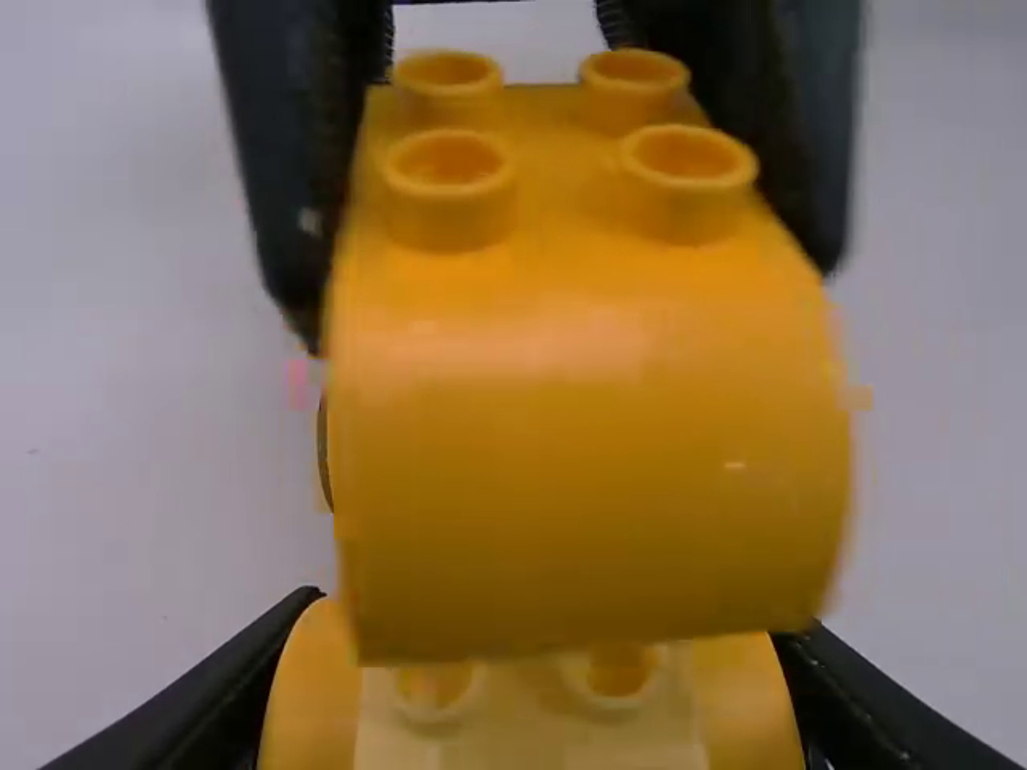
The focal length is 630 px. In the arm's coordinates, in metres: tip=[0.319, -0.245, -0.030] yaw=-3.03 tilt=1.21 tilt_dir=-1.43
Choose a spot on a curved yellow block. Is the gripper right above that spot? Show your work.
Curved yellow block: at (594, 466)
Spot straight below the gripper: (530, 618)
Error right in the picture ≈ 0.008 m
Error up in the picture ≈ -0.016 m (measured parallel to the ground, though from here the point appears above the landing spot)
Picture right, in the arm's axes = (cos(yaw), sin(yaw)) = (cos(-3.03), sin(-3.03)) = (-0.994, -0.111)
Picture up, in the arm's axes = (-sin(yaw), cos(yaw)) = (0.111, -0.994)
Move = error right × picture right + error up × picture up = 0.008 × (-0.994, -0.111) + (-0.016) × (0.111, -0.994) = (-0.010, 0.015) m
Target = tip + move = (0.319, -0.245) + (-0.010, 0.015) = (0.309, -0.230) m
Distance to move = √((-0.010)² + 0.015²) = 0.018 m
Lined up (within 0.02 m)? 0.018 < 0.02, so yes
